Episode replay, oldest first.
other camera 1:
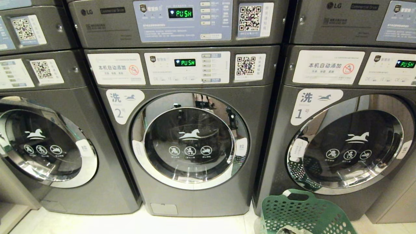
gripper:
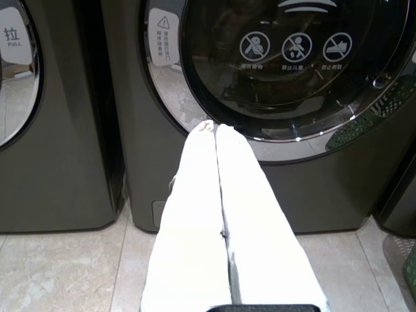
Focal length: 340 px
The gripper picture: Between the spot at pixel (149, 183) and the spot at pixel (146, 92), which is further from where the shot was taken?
spot at pixel (149, 183)

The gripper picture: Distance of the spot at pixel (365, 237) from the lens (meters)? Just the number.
1.014

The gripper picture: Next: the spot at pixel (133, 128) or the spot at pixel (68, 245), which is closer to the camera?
spot at pixel (133, 128)

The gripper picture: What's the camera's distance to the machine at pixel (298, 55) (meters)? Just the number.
0.642

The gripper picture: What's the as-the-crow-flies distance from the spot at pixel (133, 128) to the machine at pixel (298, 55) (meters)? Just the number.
0.358

